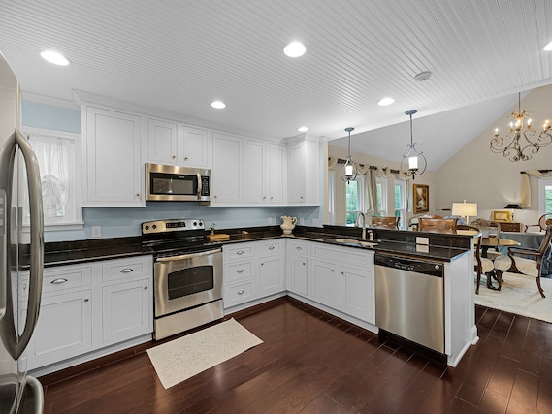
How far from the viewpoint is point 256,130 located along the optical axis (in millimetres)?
3722

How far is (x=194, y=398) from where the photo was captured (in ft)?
5.96

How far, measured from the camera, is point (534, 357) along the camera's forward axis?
229cm

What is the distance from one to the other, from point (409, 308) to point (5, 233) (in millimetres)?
2806

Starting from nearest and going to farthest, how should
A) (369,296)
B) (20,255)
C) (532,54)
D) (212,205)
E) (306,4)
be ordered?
(20,255), (306,4), (532,54), (369,296), (212,205)

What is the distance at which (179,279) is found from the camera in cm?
269

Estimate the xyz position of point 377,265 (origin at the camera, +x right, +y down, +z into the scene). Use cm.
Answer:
(107, 61, 262)

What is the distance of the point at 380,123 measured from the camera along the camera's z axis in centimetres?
355

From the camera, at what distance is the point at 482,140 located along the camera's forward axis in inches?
323

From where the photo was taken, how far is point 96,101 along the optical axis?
2482 mm

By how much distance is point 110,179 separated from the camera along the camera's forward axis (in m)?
2.59

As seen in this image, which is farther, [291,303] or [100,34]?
[291,303]

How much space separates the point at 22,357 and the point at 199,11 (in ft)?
5.95

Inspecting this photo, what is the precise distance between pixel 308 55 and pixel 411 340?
271cm

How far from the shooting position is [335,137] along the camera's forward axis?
13.6ft

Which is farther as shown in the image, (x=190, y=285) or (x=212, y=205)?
(x=212, y=205)

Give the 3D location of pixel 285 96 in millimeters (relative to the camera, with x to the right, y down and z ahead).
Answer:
(102, -1173, 2621)

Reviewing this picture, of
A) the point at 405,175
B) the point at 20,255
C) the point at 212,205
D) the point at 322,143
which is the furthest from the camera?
the point at 405,175

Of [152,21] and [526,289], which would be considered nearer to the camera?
[152,21]

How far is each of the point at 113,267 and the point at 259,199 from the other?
84.8 inches

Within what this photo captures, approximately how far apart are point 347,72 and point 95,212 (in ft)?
9.79

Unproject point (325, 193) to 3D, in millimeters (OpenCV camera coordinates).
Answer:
(819, -224, 4117)

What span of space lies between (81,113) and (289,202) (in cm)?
296
